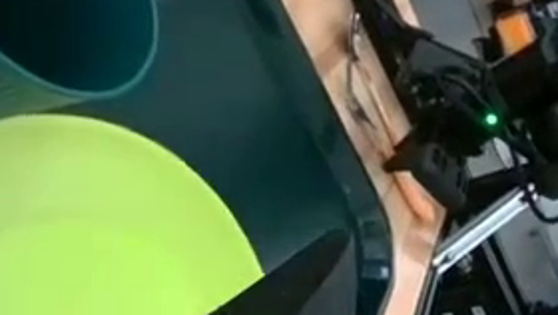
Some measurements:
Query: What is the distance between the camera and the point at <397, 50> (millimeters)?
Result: 700
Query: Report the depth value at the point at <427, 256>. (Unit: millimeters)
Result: 673
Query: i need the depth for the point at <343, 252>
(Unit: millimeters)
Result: 95
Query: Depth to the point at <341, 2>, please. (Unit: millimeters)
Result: 670
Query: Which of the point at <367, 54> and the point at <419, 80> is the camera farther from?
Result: point at <367, 54>
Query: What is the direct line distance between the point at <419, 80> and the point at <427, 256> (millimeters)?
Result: 213
